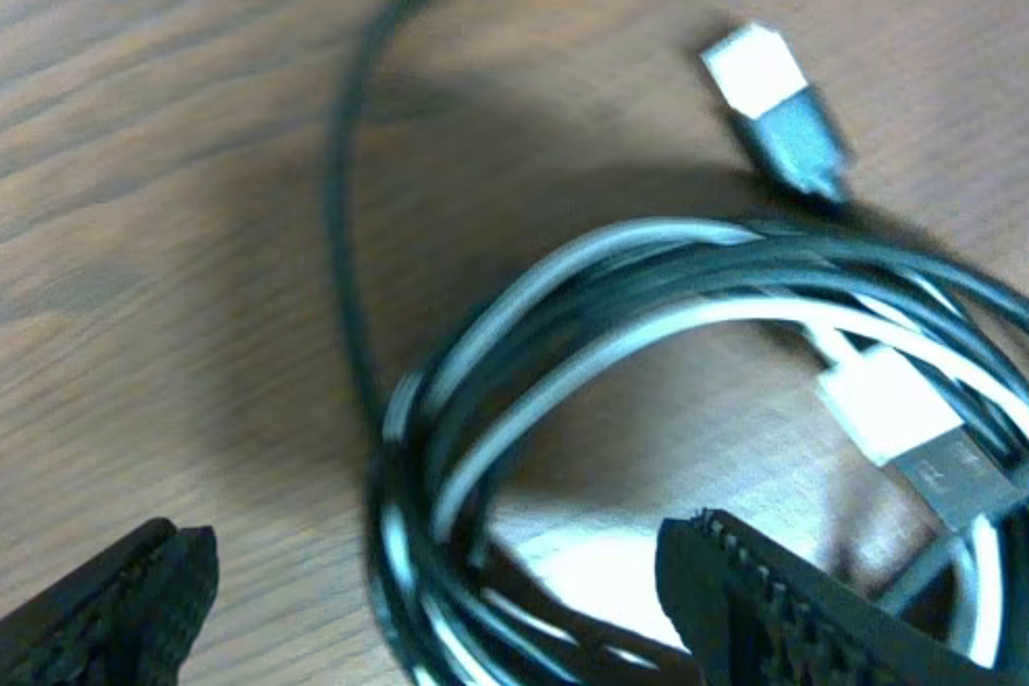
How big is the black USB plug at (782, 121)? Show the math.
Actual span ≈ 4.0 cm
Edge pixels: (728, 38), (837, 207)
Span in the image = √((837 - 728)² + (207 - 38)²) = 201 px
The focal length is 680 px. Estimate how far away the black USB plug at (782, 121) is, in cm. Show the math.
Depth = focal length × actual span / span in the image = 680 × 4.0 / 201 = 13.5 cm
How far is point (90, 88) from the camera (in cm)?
15.4
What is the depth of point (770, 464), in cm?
13.4
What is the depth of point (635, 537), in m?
0.137
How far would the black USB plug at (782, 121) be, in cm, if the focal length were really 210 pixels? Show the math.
Depth = focal length × actual span / span in the image = 210 × 4.0 / 201 = 4.2 cm
